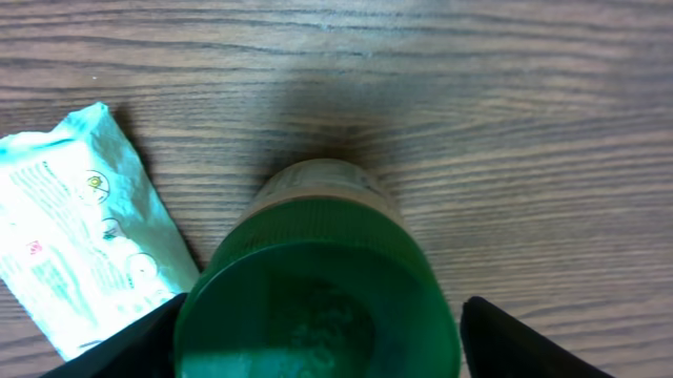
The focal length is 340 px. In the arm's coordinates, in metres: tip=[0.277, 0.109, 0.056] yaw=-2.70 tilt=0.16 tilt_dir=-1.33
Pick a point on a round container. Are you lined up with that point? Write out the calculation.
Round container: at (317, 303)
Spot straight below the gripper: (332, 312)
Gap right in the image ≈ -0.004 m
Gap up in the image ≈ 0.013 m
Image right, in the arm's axes = (cos(yaw), sin(yaw)) = (cos(-2.70), sin(-2.70)) = (-0.904, -0.427)
Image up, in the arm's axes = (-sin(yaw), cos(yaw)) = (0.427, -0.904)
Move = gap right × image right + gap up × image up = -0.004 × (-0.904, -0.427) + 0.013 × (0.427, -0.904) = (0.009, -0.010) m
Goal = tip + move = (0.277, 0.109) + (0.009, -0.010) = (0.286, 0.099) m
Length of the move = √(0.009² + (-0.010)²) = 0.013 m
Lined up (within 0.02 m)? 0.013 < 0.02, so yes
